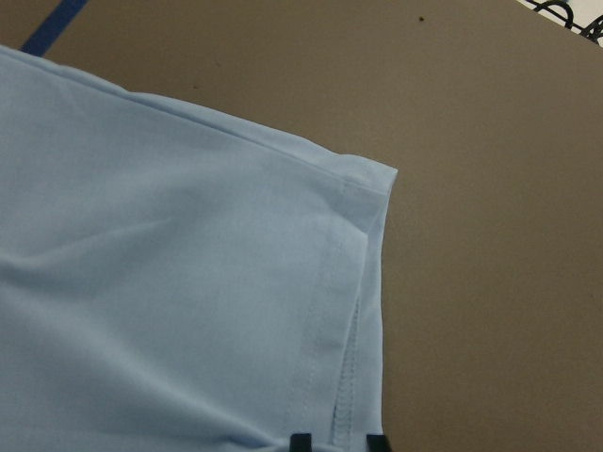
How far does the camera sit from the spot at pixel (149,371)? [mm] Its depth is about 163 mm.
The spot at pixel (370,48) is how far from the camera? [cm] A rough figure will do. Approximately 28 cm.
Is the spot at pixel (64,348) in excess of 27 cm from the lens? no
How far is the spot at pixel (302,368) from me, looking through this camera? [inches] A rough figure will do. It's 7 in away.
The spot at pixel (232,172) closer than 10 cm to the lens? no
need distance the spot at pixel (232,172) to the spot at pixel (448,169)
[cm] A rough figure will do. Looks like 13 cm.
